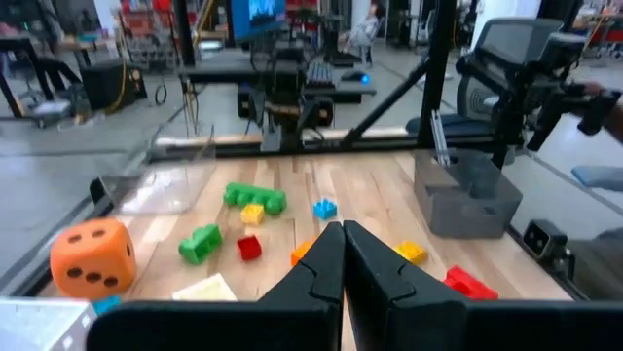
Query: Which way should I push the yellow brick at 410,247 to get it closer to the orange die at 91,253: right or left, from the camera's view? Format: JSON
Result: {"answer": "left"}
Query: A bar sliding in from the left side of the image would reach which one last, the yellow brick at 410,247 or the orange die at 91,253? Format: JSON
Result: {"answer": "the yellow brick"}
